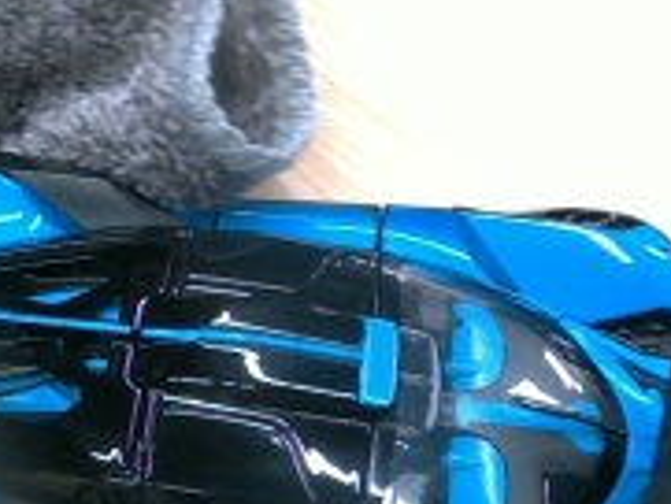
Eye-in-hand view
Operator: What's the straight distance from the surface at 324,205 over to the surface at 658,83?
A) 18.3 cm
B) 8.9 cm
C) 4.3 cm
Robot: B)
Operator: Depth-wise, the surface at 324,205 or the surface at 331,491: which comes first?
A) the surface at 331,491
B) the surface at 324,205
Robot: A)
Operator: Depth to the surface at 402,294, please.
A) 10.7 cm
B) 6.9 cm
Robot: A)
Operator: Is the surface at 524,168 in excess of 7 cm from the lens?
A) Yes
B) No
Robot: A)
Operator: what's the real distance the surface at 524,168 to the surface at 620,27
A) 3.1 cm
B) 4.7 cm
Robot: B)
Operator: Depth of the surface at 502,120 from the viewer?
A) 16.7 cm
B) 10.2 cm
Robot: A)
Operator: Looking at this photo, what's the depth of the surface at 658,83?
A) 17.5 cm
B) 57.2 cm
C) 31.6 cm
Robot: A)
Operator: How much is the distance from the surface at 402,294 to the surface at 502,120?
A) 4.2 cm
B) 7.2 cm
C) 12.5 cm
Robot: B)
